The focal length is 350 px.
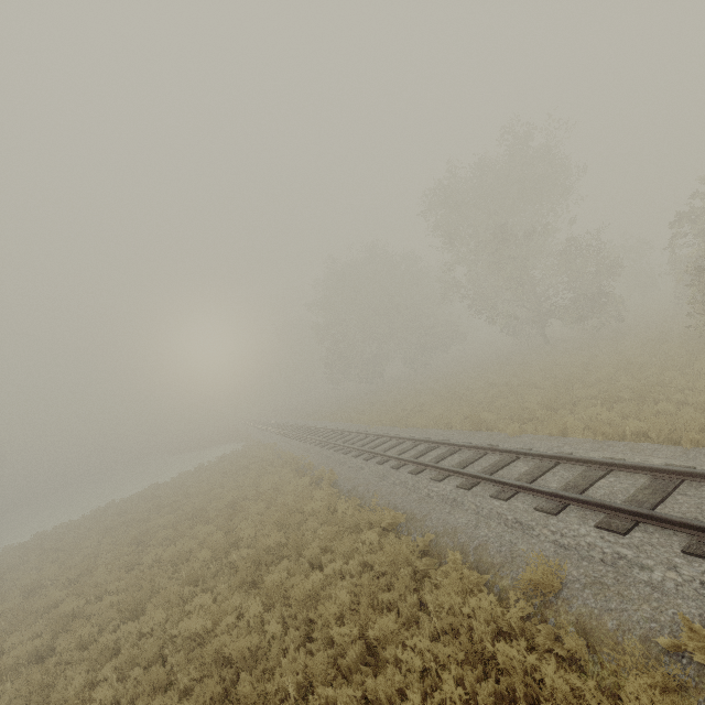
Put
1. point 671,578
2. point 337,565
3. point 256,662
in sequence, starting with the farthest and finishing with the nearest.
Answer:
point 337,565 > point 256,662 > point 671,578

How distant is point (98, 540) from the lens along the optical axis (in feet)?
61.8

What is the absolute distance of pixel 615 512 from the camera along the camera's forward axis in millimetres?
6160

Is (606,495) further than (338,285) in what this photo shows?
No

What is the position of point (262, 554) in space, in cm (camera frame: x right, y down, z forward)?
(-253, 569, 993)

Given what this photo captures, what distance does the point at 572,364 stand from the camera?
2048 cm

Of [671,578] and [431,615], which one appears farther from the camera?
[431,615]

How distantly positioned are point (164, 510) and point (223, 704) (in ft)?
50.4

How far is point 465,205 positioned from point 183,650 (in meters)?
29.6

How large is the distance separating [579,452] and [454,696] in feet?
22.0

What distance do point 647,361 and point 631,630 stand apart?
1588 cm

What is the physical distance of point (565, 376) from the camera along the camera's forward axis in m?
18.3

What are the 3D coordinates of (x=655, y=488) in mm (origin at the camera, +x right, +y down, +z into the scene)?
(5559, 2492, 6457)

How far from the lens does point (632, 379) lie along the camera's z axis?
13.9 meters

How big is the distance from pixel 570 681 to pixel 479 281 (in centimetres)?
3128

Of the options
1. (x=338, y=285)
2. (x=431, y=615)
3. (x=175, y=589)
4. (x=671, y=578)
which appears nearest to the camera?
(x=671, y=578)

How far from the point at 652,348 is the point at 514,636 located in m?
17.5

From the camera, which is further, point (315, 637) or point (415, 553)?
point (415, 553)

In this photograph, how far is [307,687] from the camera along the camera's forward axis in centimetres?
578

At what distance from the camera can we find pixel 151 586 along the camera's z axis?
10516 millimetres

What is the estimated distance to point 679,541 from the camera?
520cm

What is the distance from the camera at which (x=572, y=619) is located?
4949 mm
